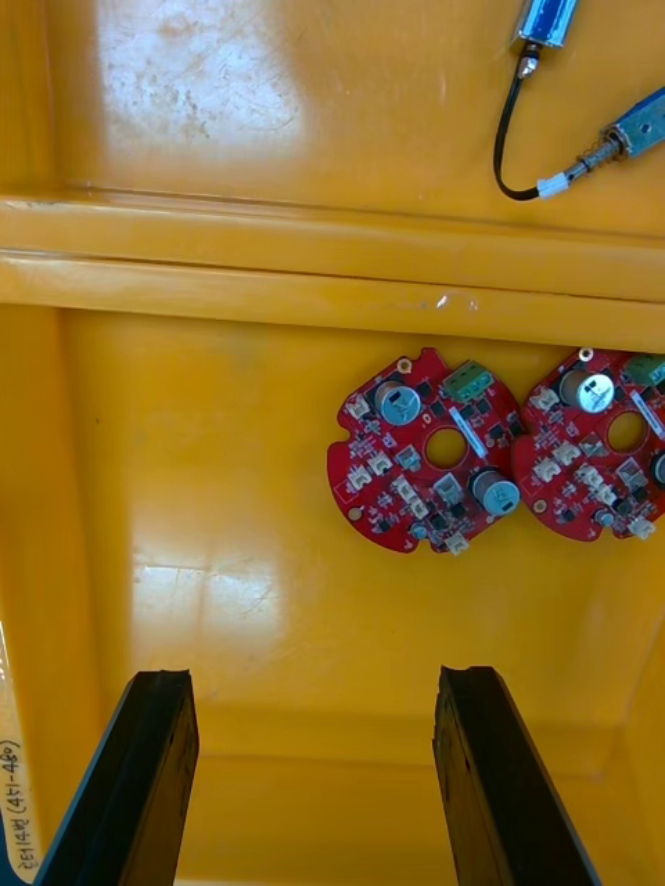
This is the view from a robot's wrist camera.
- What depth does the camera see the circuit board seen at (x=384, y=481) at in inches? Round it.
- It's roughly 10 in from the lens.
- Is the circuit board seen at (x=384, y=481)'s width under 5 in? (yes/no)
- yes
